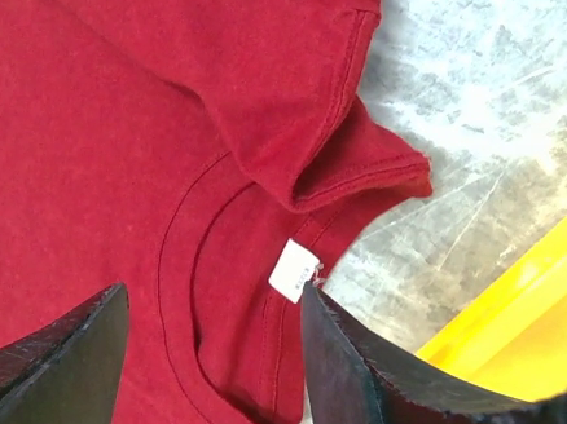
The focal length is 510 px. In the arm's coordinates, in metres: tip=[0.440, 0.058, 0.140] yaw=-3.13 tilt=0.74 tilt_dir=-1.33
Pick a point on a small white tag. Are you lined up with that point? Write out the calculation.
Small white tag: at (295, 268)
Spot straight below the gripper: (270, 233)
Error right in the image ≈ 0.014 m
Error up in the image ≈ -0.017 m
Image right, in the arm's axes = (cos(yaw), sin(yaw)) = (cos(-3.13), sin(-3.13)) = (-1.000, -0.012)
Image up, in the arm's axes = (-sin(yaw), cos(yaw)) = (0.012, -1.000)
Move = error right × image right + error up × image up = 0.014 × (-1.000, -0.012) + (-0.017) × (0.012, -1.000) = (-0.014, 0.017) m
New position = tip + move = (0.440, 0.058) + (-0.014, 0.017) = (0.426, 0.075) m
Length of the move = √((-0.014)² + 0.017²) = 0.022 m
Lined up (within 0.02 m)? 0.022 ≥ 0.02, so no
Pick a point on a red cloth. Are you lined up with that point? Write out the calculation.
Red cloth: at (55, 114)
Spot straight below the gripper: (270, 233)
Error right in the image ≈ -0.122 m
Error up in the image ≈ 0.062 m
Image right, in the arm's axes = (cos(yaw), sin(yaw)) = (cos(-3.13), sin(-3.13)) = (-1.000, -0.012)
Image up, in the arm's axes = (-sin(yaw), cos(yaw)) = (0.012, -1.000)
Move = error right × image right + error up × image up = -0.122 × (-1.000, -0.012) + 0.062 × (0.012, -1.000) = (0.123, -0.061) m
New position = tip + move = (0.440, 0.058) + (0.123, -0.061) = (0.563, -0.003) m
Length of the move = √(0.123² + (-0.061)²) = 0.137 m
Lined up (within 0.02 m)? 0.137 ≥ 0.02, so no
